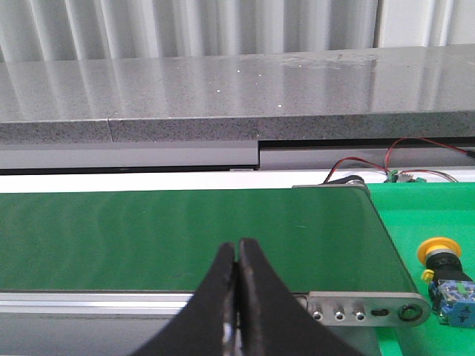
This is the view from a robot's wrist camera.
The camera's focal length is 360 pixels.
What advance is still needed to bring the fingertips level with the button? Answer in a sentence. Ignoring sideways offset, the button is ahead of the fingertips along the tool axis by 16.7 cm.
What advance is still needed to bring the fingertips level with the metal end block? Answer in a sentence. Ignoring sideways offset, the metal end block is ahead of the fingertips along the tool axis by 10.1 cm.
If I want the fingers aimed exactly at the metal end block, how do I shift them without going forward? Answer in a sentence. In the wrist camera view, aligning the jaws with the metal end block takes a move of 8.1 cm to the right and 10.7 cm down.
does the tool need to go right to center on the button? yes
